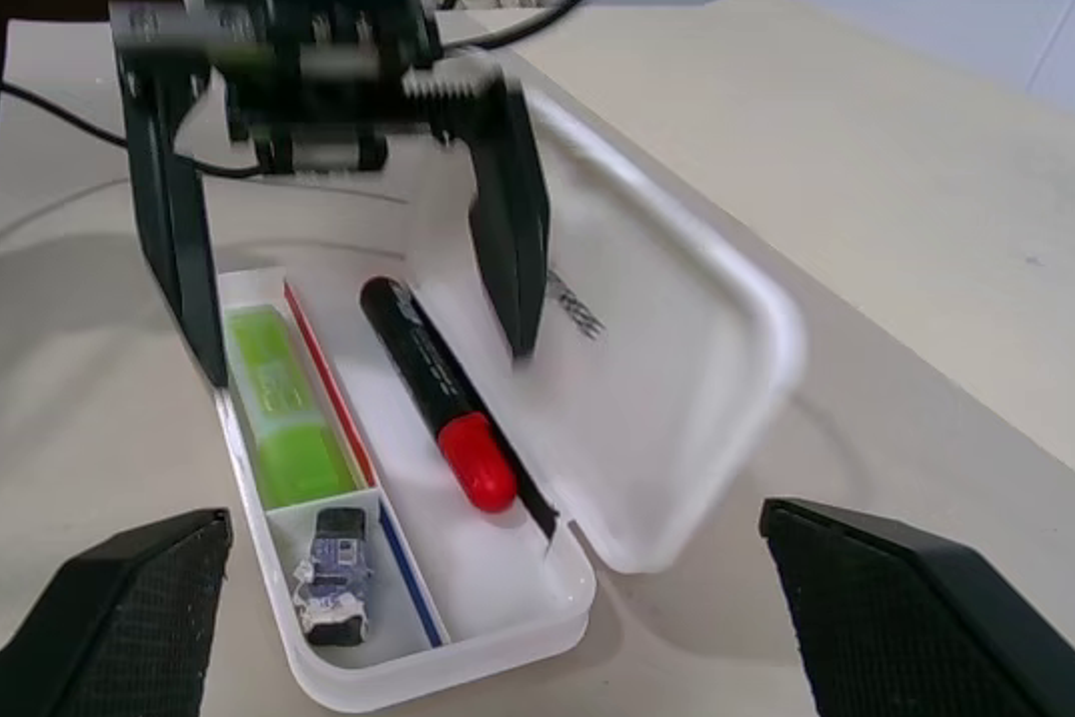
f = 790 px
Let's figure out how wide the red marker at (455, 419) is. That'd be about 1.4 cm.
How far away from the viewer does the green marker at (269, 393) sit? I'd estimate 20.3 cm.
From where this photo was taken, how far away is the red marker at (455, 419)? It's roughly 20.6 cm from the lens.
